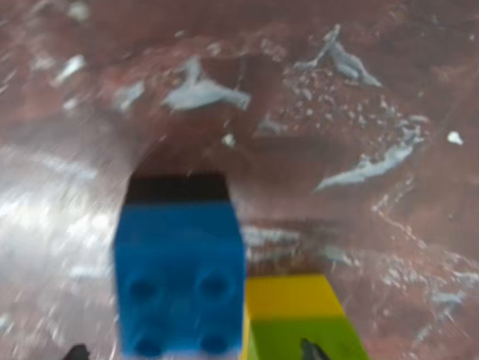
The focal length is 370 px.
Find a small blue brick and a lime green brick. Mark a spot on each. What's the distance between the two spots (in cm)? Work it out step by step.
Small blue brick: at (178, 243), depth ≈ 8.9 cm
Lime green brick: at (273, 353), depth ≈ 10.8 cm
Gap in the image plane ≈ 4.4 cm
Depth gap = 10.8 − 8.9 = 1.9 cm
Distance = √(gap in the image plane² + depth gap²) = √(4.4² + 1.9²) = 4.8 cm
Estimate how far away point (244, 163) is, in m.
0.122
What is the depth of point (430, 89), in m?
0.117
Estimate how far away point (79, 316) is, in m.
0.139
